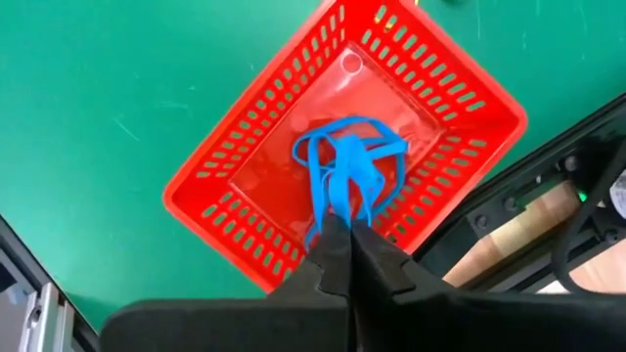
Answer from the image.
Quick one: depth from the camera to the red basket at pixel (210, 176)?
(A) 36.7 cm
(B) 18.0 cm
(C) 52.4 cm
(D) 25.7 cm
B
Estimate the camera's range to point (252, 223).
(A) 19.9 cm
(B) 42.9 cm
A
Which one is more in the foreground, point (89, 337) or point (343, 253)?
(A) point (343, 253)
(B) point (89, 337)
A
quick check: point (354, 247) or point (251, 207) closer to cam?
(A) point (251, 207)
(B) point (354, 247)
B
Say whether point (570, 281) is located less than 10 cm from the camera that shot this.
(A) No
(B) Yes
A
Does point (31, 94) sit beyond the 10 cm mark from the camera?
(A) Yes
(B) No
A
